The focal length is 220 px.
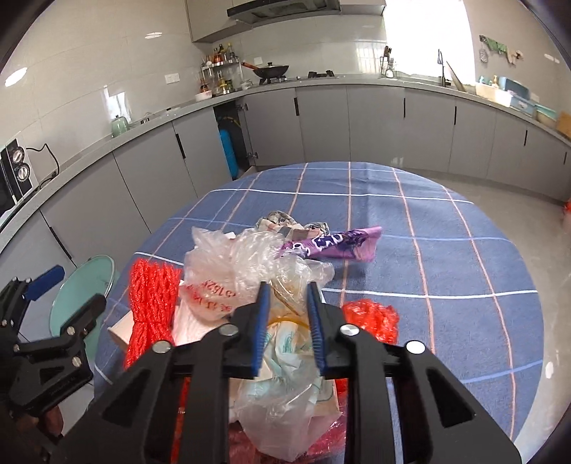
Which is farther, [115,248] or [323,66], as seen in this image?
[323,66]

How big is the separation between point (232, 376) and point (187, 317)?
0.09 meters

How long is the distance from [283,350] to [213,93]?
7.812ft

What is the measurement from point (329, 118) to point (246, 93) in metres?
0.70

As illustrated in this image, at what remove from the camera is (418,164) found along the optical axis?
150.9 cm

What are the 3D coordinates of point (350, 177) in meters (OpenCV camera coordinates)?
(0.121, -0.106, 0.394)

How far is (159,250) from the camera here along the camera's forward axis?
12.01 inches

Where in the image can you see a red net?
(153,300)

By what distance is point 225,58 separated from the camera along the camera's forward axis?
1658 millimetres

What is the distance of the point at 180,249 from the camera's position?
303mm

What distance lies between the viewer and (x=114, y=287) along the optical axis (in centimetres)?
25.0

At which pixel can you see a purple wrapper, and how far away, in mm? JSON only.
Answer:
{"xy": [331, 244], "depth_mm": 186}

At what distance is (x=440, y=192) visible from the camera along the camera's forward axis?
0.32 meters

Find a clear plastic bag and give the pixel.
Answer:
[249, 265]

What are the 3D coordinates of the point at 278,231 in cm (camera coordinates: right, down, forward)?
(-0.8, -0.3, 24.9)

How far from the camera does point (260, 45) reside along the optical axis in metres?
1.61

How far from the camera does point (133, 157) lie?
2.536ft

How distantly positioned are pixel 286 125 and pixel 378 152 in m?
0.77

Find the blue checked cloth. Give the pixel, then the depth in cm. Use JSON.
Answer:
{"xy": [445, 250], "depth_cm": 22.6}

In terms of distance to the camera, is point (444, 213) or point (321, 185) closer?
point (444, 213)

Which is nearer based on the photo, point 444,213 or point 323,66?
point 444,213
